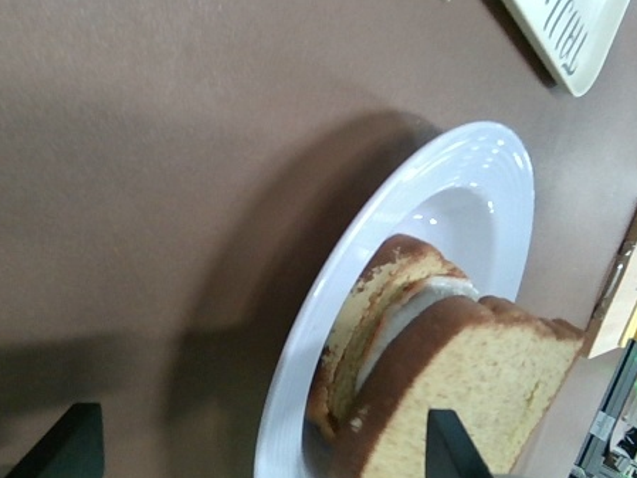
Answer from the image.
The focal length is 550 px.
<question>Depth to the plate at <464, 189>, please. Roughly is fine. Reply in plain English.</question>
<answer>From the viewpoint of this photo, the plate at <464, 189> is 26 centimeters away.</answer>
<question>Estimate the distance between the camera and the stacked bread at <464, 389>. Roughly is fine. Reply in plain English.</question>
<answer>Measured from the camera, the stacked bread at <464, 389> is 23 centimeters away.</answer>
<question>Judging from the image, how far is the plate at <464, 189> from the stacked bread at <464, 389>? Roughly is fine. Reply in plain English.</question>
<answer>From the plate at <464, 189> to the stacked bread at <464, 389> it is 9 centimeters.</answer>
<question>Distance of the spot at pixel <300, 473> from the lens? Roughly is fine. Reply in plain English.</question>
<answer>The range from the camera to the spot at pixel <300, 473> is 23 centimeters.</answer>
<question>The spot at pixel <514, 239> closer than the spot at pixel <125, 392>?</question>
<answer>No.</answer>
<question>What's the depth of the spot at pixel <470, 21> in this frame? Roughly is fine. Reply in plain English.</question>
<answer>The estimated depth of the spot at pixel <470, 21> from the camera is 26 centimeters.</answer>
